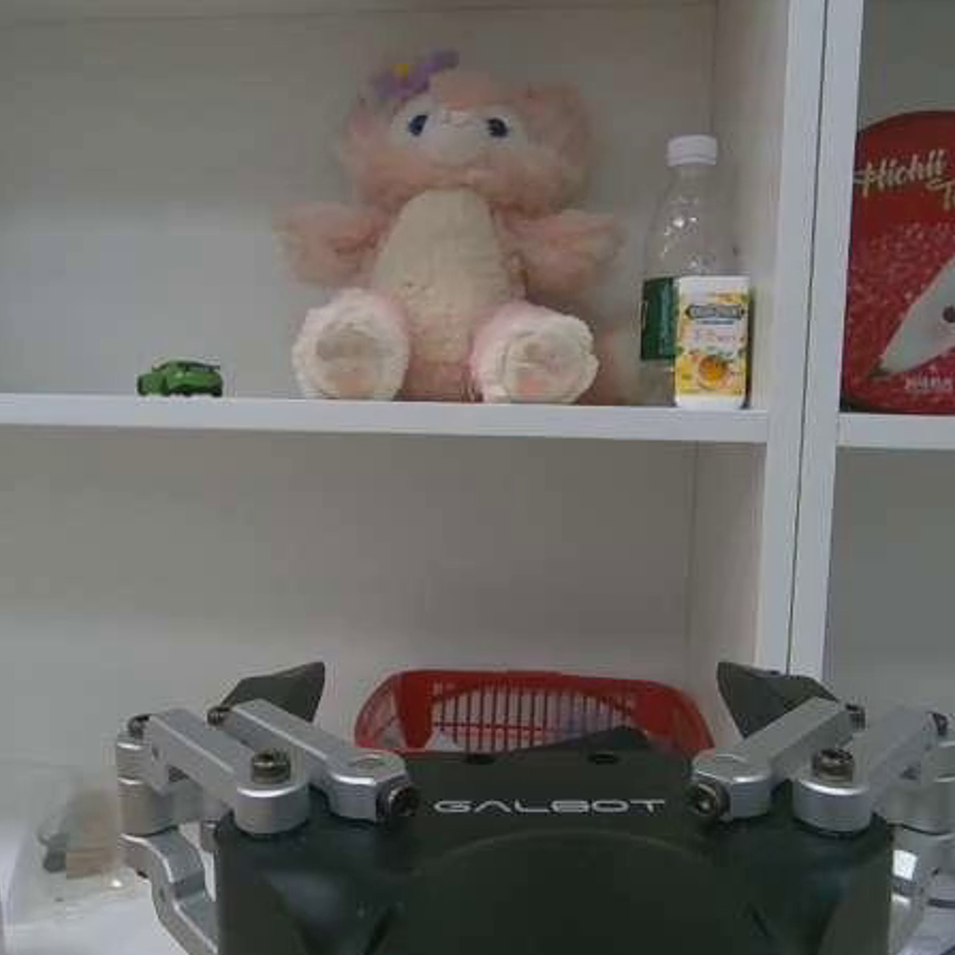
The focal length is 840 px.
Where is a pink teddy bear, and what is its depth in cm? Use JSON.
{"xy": [460, 233], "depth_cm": 58.8}
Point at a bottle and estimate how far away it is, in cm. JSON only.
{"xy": [712, 319], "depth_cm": 50.4}
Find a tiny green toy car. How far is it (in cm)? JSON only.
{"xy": [174, 377], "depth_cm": 54.8}
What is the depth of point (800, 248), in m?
0.46
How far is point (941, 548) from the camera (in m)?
0.69
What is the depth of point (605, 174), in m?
0.69
